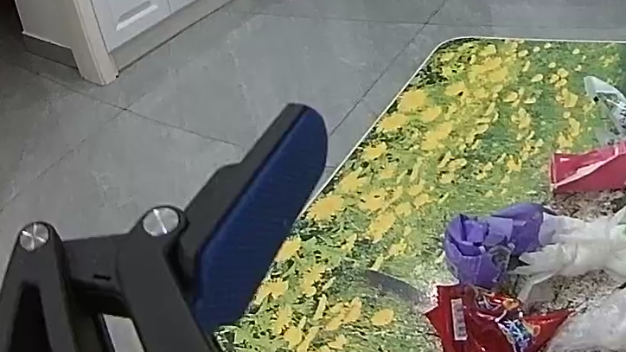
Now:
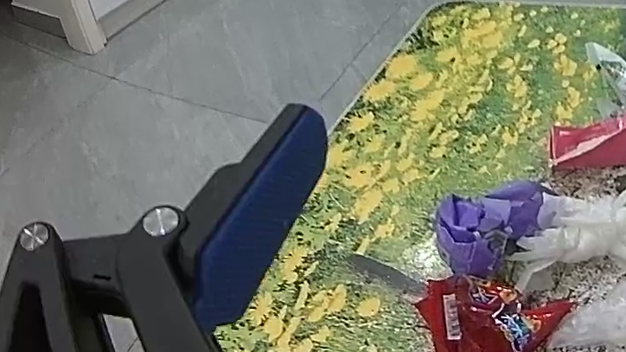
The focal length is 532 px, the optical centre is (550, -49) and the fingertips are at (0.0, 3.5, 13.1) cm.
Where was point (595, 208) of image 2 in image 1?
[591, 227]
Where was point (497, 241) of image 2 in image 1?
[501, 256]
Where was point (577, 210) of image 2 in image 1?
[574, 228]
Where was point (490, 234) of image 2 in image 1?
[495, 249]
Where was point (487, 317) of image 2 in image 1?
[491, 322]
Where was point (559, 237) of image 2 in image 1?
[558, 252]
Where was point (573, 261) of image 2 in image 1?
[571, 275]
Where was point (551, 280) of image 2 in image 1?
[551, 292]
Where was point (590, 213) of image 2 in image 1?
[587, 230]
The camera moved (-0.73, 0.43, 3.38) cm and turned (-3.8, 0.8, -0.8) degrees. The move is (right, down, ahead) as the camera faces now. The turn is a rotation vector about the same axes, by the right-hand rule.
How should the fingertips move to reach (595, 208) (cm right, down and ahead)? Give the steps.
Same point in image 1: (591, 227)
Lens distortion: too large to triangulate
Estimated depth ≈ 29.9 cm
Right of the camera ≈ 2.8 cm
Down from the camera ≈ 15.8 cm
Offset = (right, down, depth) − fingertips = (2.8, 15.8, 29.9) − (0.0, 3.5, 13.1) = (2.8, 12.3, 16.8) cm
Is that point where the fingertips would close? no
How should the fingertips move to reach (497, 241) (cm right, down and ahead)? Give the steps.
Same point in image 1: (501, 256)
Lens distortion: too large to triangulate
Estimated depth ≈ 27.1 cm
Right of the camera ≈ -3.0 cm
Down from the camera ≈ 16.6 cm
Offset = (right, down, depth) − fingertips = (-3.0, 16.6, 27.1) − (0.0, 3.5, 13.1) = (-3.0, 13.1, 14.0) cm
Is that point where the fingertips would close? no
